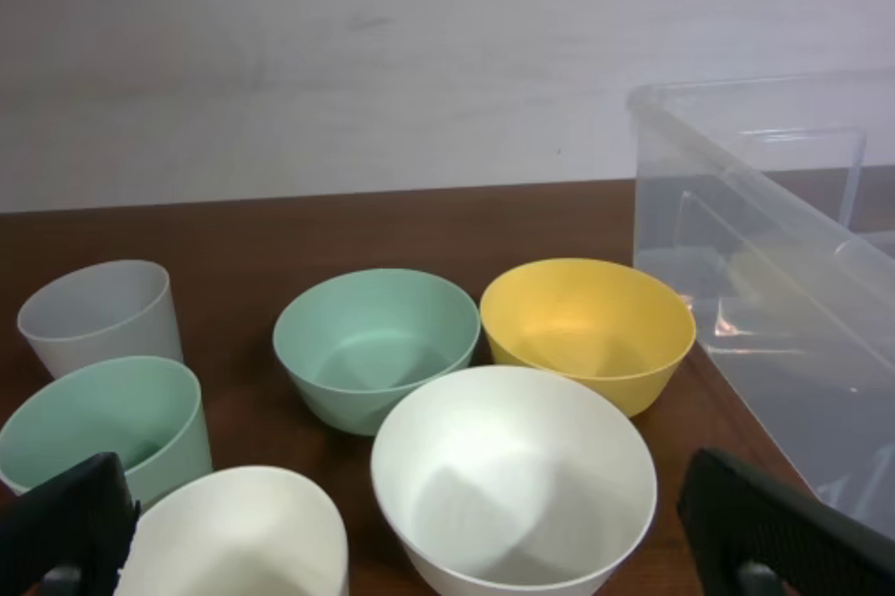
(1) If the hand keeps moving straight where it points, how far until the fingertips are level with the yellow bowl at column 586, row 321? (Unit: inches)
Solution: 10.5 in
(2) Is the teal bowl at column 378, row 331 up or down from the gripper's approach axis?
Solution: Down
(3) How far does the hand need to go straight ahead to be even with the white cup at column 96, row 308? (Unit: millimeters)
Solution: 222 mm
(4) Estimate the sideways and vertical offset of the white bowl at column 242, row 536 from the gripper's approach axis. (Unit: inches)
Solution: 2.8 in left / 5.1 in down
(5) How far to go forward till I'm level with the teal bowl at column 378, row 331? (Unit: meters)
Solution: 0.266 m
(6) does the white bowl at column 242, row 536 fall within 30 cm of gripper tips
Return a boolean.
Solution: True
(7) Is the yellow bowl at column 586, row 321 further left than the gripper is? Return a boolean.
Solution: False
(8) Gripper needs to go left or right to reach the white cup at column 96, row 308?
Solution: Left
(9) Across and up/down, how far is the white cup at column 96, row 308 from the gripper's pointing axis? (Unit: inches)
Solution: 7.3 in left / 3.6 in down
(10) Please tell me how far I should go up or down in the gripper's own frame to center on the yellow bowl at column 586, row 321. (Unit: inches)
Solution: 4.9 in down
